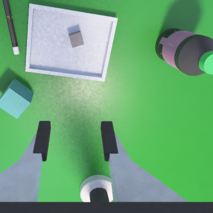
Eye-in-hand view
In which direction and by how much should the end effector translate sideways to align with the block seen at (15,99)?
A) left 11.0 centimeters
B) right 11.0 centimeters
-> A
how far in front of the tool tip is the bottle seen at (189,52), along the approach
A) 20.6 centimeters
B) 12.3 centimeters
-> A
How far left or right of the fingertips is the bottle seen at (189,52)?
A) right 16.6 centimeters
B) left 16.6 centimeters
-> A
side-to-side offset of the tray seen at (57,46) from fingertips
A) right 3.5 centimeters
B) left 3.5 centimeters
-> B
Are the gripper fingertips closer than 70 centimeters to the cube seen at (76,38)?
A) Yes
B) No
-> A
